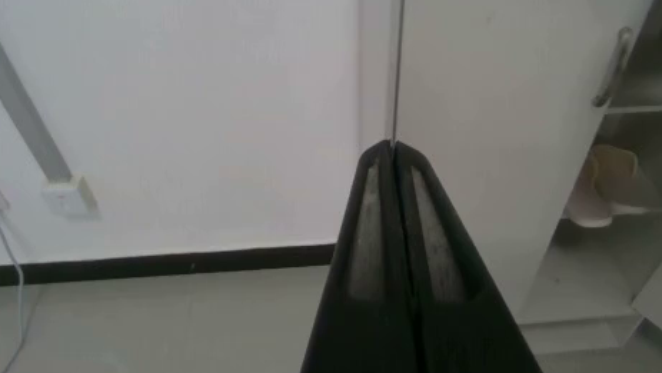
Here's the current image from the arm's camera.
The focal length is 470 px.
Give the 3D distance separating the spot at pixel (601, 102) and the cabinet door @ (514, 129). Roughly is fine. approx 11 cm
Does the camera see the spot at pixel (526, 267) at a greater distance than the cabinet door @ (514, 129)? yes
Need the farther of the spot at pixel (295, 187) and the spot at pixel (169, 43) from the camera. the spot at pixel (295, 187)
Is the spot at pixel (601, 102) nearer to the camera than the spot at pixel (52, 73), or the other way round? The spot at pixel (601, 102) is the nearer one.
